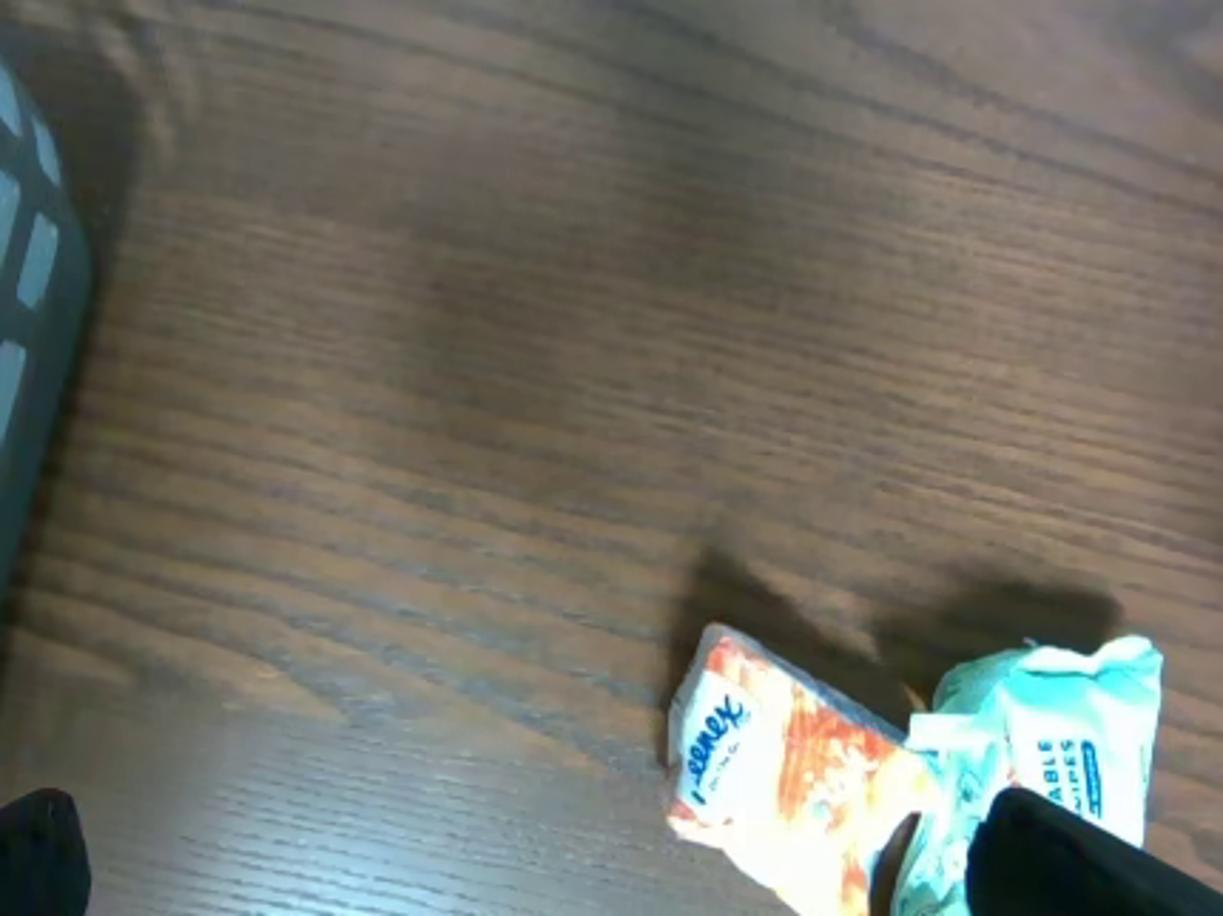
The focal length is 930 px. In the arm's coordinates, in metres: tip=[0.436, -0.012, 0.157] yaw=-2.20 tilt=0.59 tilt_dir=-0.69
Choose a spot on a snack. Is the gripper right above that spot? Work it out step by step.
Snack: pixel (797, 778)
Going straight down, the gripper lands at: (499, 714)
Error right in the image ≈ 0.070 m
Error up in the image ≈ -0.011 m
Image right, in the arm's axes = (cos(yaw), sin(yaw)) = (cos(-2.20), sin(-2.20)) = (-0.589, -0.808)
Image up, in the arm's axes = (-sin(yaw), cos(yaw)) = (0.808, -0.589)
Move = error right · image right + error up · image up = 0.070 · (-0.589, -0.808) + (-0.011) · (0.808, -0.589) = (-0.050, -0.050) m
Goal = tip + move = (0.436, -0.012) + (-0.050, -0.050) = (0.386, -0.062) m
Distance to move = √((-0.050)² + (-0.050)²) = 0.071 m
Lined up (within 0.02 m)? 0.071 ≥ 0.02, so no
